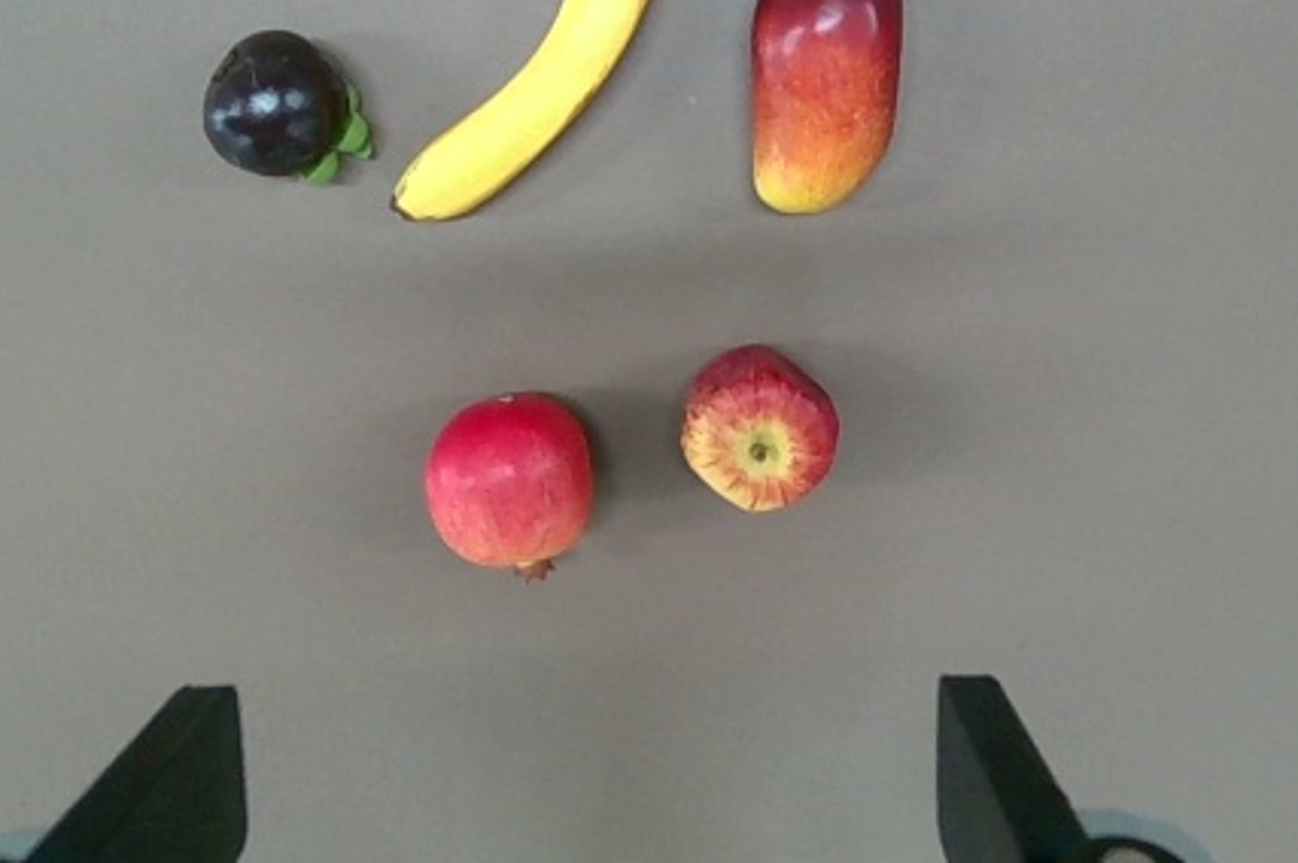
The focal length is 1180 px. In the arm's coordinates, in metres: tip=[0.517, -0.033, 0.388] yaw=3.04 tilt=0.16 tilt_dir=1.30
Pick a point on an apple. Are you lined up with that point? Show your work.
Apple: pixel (761, 423)
Going straight down, the gripper lands at: (671, 185)
Error right in the image ≈ 0.038 m
Error up in the image ≈ -0.094 m
Image right, in the arm's axes = (cos(yaw), sin(yaw)) = (cos(3.04), sin(3.04)) = (-0.995, 0.101)
Image up, in the arm's axes = (-sin(yaw), cos(yaw)) = (-0.101, -0.995)
Move = error right · image right + error up · image up = 0.038 · (-0.995, 0.101) + (-0.094) · (-0.101, -0.995) = (-0.028, 0.097) m
New position = tip + move = (0.517, -0.033) + (-0.028, 0.097) = (0.489, 0.064) m
Length of the move = √((-0.028)² + 0.097²) = 0.101 m
Lined up (within 0.02 m)? 0.101 ≥ 0.02, so no
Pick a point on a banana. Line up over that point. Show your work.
Banana: pixel (512, 129)
Going straight down, the gripper lands at: (671, 185)
Error right in the image ≈ -0.067 m
Error up in the image ≈ 0.032 m
Image right, in the arm's axes = (cos(yaw), sin(yaw)) = (cos(3.04), sin(3.04)) = (-0.995, 0.101)
Image up, in the arm's axes = (-sin(yaw), cos(yaw)) = (-0.101, -0.995)
Move = error right · image right + error up · image up = -0.067 · (-0.995, 0.101) + 0.032 · (-0.101, -0.995) = (0.063, -0.039) m
New position = tip + move = (0.517, -0.033) + (0.063, -0.039) = (0.580, -0.072) m
Length of the move = √(0.063² + (-0.039)²) = 0.074 m
Lined up before the move (within 0.02 m)? 0.074 ≥ 0.02, so no
